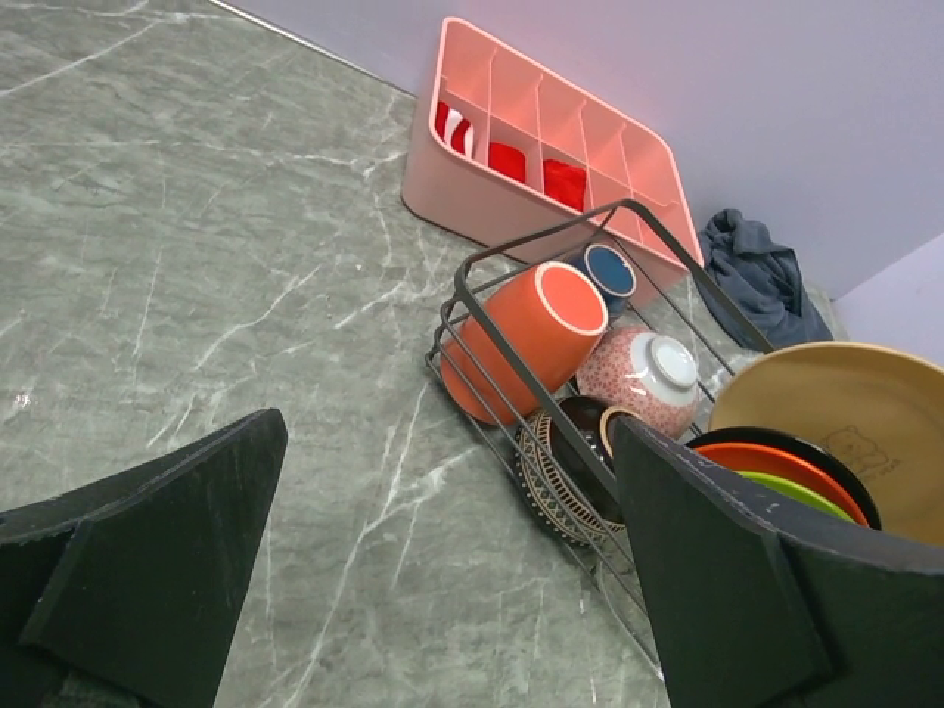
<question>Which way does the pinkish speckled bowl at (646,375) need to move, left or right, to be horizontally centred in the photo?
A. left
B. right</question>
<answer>A</answer>
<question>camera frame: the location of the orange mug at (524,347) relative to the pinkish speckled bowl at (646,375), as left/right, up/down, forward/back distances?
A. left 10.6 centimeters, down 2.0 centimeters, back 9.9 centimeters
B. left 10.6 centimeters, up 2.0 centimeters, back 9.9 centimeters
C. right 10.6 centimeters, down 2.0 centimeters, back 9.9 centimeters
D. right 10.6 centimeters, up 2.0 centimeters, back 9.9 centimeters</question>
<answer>B</answer>
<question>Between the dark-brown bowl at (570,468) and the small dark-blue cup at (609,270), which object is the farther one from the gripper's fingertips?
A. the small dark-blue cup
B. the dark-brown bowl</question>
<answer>A</answer>
